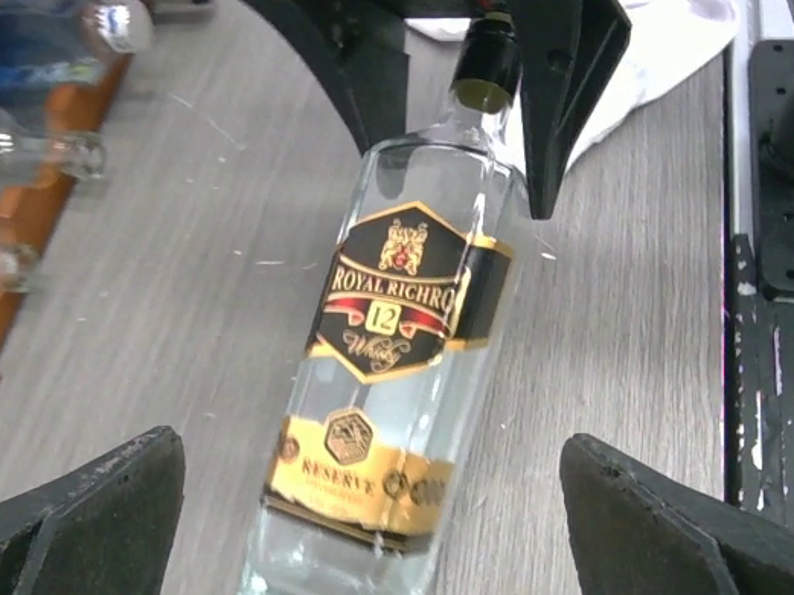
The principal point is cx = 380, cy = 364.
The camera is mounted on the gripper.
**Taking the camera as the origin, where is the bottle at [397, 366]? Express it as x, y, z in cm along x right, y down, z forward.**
[0.6, 0.1, 23.9]

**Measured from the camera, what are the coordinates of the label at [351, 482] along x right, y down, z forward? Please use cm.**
[-1.1, 4.2, 23.6]

